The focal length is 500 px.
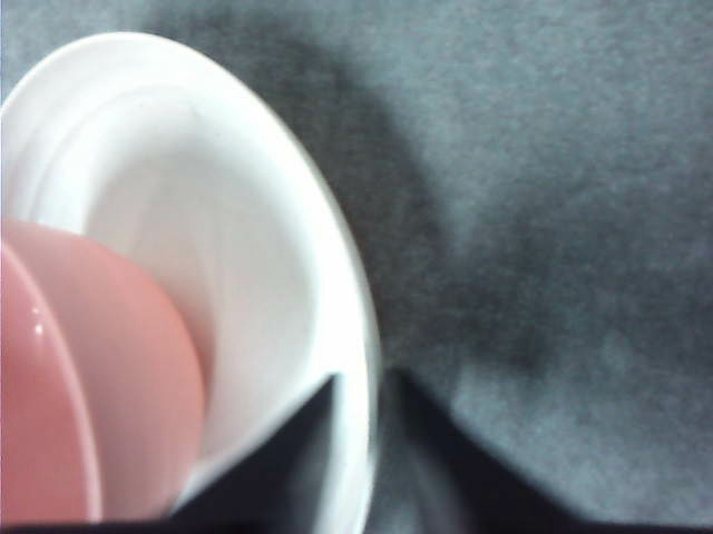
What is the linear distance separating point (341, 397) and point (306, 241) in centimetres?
4.4

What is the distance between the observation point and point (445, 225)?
0.425ft

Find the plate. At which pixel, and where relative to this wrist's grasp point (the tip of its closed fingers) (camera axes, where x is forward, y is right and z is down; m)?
[223, 200], offset (0.033, -0.045, -0.050)

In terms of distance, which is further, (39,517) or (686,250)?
(39,517)

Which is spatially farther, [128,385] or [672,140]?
[128,385]

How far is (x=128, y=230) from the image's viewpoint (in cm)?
17.8

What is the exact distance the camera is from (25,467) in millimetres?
168

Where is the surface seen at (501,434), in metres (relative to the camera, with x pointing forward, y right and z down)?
(0.127, 0.034, 0.043)

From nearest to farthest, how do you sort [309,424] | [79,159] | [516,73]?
[309,424] → [516,73] → [79,159]

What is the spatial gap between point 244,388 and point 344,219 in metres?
0.063

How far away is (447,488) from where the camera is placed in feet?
0.240

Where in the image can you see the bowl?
(66, 378)

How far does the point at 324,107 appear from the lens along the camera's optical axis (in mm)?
145

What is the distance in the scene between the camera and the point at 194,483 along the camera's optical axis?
0.537 feet

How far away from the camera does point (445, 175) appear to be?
129mm

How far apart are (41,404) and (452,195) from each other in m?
0.164

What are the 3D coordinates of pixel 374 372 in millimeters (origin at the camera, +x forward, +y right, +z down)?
(139, 3, 30)

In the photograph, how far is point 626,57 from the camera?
107mm

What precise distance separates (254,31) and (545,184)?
9.9 centimetres
